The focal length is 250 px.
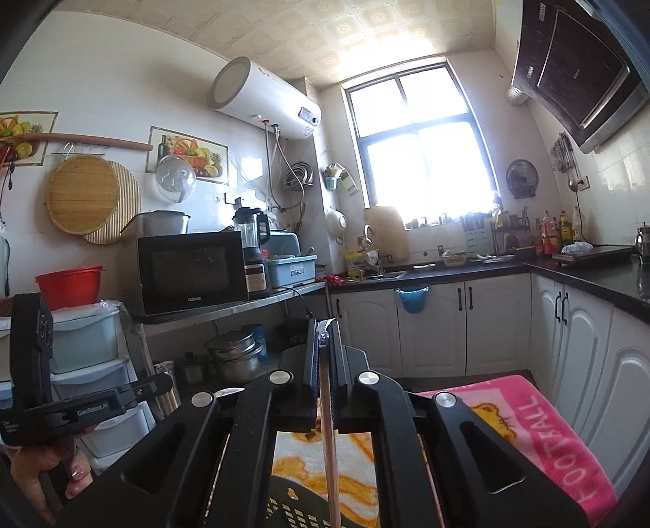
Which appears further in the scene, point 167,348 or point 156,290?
point 167,348

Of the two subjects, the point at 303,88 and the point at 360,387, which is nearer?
the point at 360,387

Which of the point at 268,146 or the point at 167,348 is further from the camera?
the point at 268,146

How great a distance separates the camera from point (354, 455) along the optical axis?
1.097 ft

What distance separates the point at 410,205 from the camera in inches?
76.79

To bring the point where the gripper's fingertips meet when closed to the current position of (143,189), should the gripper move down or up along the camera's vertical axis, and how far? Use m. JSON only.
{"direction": "up", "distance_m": 0.420}

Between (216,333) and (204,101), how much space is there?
149.4 centimetres

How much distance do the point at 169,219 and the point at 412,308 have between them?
1.239 metres

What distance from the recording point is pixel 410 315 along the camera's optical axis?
53.97 inches

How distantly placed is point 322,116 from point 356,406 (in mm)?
2599

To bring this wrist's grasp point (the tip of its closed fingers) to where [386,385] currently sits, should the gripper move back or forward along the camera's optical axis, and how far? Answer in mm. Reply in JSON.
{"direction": "back", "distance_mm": 58}

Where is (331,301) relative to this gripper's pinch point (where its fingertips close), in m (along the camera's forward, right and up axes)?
(1.484, 0.058, -0.183)

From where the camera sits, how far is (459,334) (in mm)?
1232

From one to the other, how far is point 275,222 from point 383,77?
1.867m

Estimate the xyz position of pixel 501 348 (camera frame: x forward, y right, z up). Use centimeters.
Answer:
(110.4, 102.3, -46.6)

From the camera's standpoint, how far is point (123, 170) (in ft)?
2.714

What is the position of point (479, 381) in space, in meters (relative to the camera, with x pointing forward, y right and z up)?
(1.169, 0.946, -0.689)

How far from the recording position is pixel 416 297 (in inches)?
49.73

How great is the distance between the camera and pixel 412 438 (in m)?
0.048

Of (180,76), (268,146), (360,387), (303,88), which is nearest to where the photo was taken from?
(360,387)

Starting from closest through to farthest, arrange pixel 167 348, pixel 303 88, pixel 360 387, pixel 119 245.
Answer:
pixel 360 387 → pixel 119 245 → pixel 167 348 → pixel 303 88

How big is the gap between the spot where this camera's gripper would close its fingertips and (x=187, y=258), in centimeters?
77.9

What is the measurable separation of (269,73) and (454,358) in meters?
2.124

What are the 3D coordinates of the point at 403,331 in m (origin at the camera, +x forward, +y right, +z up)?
(1.400, 0.480, -0.380)

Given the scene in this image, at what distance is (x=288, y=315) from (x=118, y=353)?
129.6cm

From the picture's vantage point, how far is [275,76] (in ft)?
4.274

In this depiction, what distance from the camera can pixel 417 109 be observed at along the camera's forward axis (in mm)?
1840
